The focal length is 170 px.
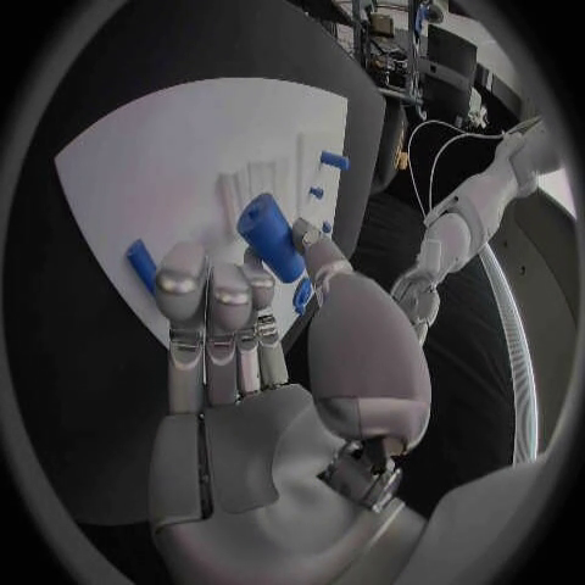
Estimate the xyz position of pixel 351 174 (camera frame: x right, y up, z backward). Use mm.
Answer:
(167, 243, -367)

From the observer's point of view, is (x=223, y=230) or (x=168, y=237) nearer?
(x=168, y=237)

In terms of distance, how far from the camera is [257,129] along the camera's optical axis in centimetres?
12.6

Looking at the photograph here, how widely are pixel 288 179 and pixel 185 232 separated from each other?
0.134m

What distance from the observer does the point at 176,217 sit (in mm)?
105

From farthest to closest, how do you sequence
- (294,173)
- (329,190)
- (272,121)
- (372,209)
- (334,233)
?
(372,209) → (334,233) → (329,190) → (294,173) → (272,121)

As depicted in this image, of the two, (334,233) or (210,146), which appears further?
(334,233)

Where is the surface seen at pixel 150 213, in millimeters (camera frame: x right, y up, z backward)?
(-97, 44, -87)

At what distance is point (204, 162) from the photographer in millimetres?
104

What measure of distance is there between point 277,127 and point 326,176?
5.67 inches

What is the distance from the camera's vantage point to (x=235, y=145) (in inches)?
4.64

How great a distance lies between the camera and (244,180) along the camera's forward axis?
0.142 m

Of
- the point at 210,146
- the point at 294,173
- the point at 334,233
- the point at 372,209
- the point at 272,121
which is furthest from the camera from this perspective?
the point at 372,209

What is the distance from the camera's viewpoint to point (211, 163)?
0.359 ft

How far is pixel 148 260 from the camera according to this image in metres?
0.086

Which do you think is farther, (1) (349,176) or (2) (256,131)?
(1) (349,176)

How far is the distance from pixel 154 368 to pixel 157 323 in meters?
0.049

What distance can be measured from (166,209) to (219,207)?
0.049m

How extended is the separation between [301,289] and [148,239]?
0.290 metres

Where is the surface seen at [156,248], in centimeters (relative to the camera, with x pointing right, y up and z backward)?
(-10.0, 2.7, -10.1)

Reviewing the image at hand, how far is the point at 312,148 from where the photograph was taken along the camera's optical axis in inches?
7.78

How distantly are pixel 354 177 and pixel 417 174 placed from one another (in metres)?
2.560

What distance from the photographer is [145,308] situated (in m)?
0.107
